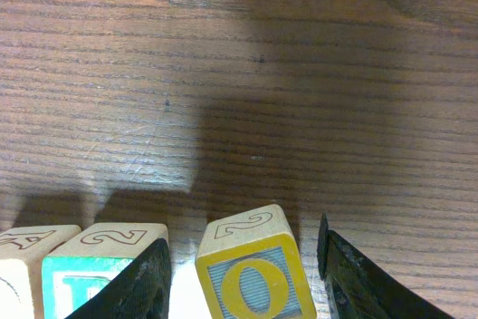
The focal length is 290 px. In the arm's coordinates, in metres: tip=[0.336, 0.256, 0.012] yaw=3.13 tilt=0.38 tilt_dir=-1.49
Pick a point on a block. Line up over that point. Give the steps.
Block: at (248, 264)
Going straight down, the gripper lands at: (238, 262)
Offset right in the image: about 0.003 m
Offset up in the image: about 0.004 m
Image right, in the arm's axes = (cos(yaw), sin(yaw)) = (cos(3.13), sin(3.13)) = (-1.000, 0.012)
Image up, in the arm's axes = (-sin(yaw), cos(yaw)) = (-0.012, -1.000)
Move = offset right * image right + offset up * image up = 0.003 * (-1.000, 0.012) + 0.004 * (-0.012, -1.000) = (-0.003, -0.004) m
Target = tip + move = (0.336, 0.256) + (-0.003, -0.004) = (0.333, 0.252) m
Distance to move = sqrt((-0.003)^2 + (-0.004)^2) = 0.005 m
Lined up before moving (within 0.02 m)? 0.005 < 0.02, so yes
